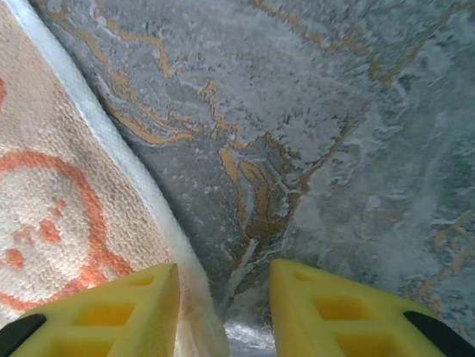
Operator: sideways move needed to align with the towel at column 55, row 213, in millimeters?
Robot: left 55 millimeters
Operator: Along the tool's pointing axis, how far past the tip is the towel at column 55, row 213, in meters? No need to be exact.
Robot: around 0.02 meters
